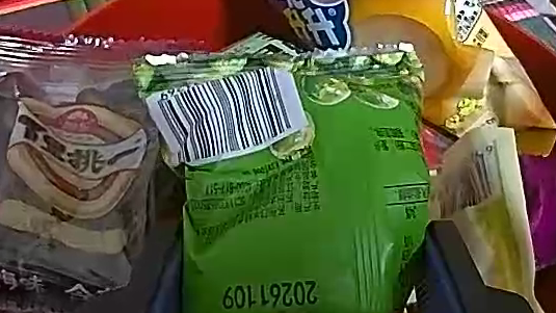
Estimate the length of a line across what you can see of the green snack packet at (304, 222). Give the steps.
Actual span ~ 4.4 cm
Edges: (183, 235), (427, 209)
Span in the image = sqrt((427 - 183)**2 + (235 - 209)**2) = 245 px
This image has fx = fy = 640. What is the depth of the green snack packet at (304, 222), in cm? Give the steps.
Distance from the camera = focal length * actual span / span in the image = 640 * 4.4 / 245 = 11.5 cm
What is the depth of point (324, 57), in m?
0.131
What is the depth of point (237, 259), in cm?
10.5
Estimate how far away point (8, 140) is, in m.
0.148
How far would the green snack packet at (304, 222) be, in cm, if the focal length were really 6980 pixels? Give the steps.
Distance from the camera = focal length * actual span / span in the image = 6980 * 4.4 / 245 = 125.4 cm
